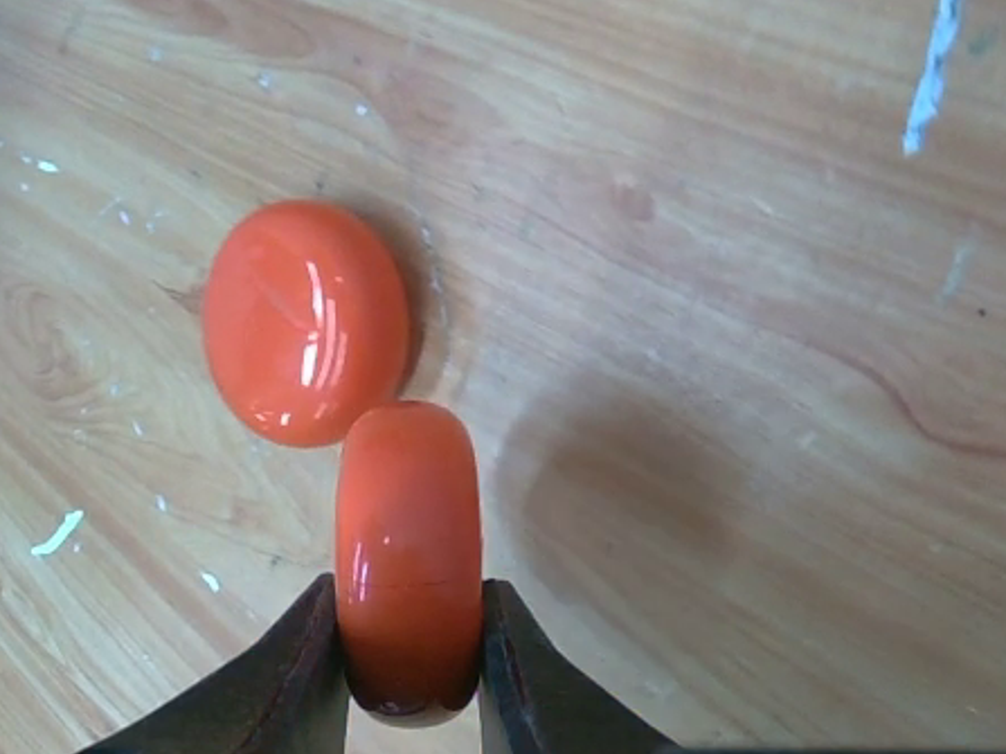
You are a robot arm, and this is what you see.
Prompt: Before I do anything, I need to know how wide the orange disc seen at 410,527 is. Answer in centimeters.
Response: Approx. 1.9 cm.

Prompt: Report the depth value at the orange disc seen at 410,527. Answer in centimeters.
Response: Approx. 11.7 cm.

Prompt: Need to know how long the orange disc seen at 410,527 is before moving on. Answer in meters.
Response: Approx. 0.045 m.

